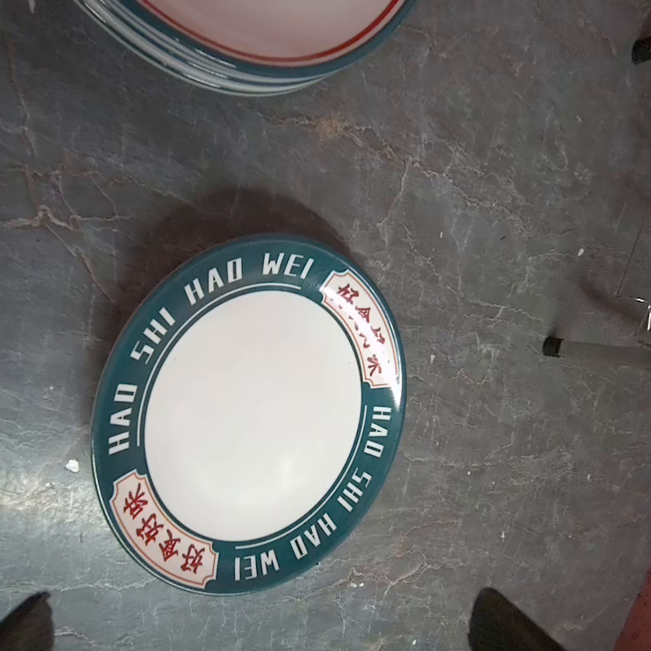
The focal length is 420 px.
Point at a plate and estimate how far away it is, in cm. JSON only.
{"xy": [248, 419], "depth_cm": 23.9}
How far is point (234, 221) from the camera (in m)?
0.221
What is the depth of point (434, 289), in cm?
29.5
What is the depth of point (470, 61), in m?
0.268
